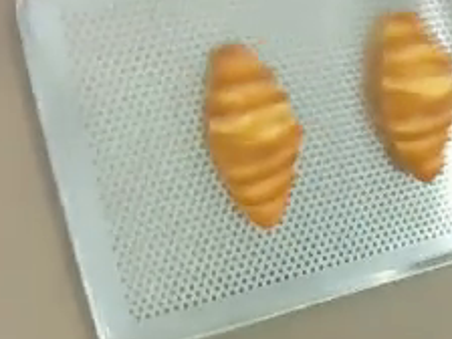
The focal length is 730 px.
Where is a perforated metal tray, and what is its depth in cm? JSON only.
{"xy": [118, 35], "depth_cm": 51.7}
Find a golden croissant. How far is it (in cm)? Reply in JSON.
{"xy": [253, 132], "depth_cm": 52.8}
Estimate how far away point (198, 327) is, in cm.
59.7
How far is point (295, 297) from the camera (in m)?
0.624
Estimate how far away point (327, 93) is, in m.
0.592
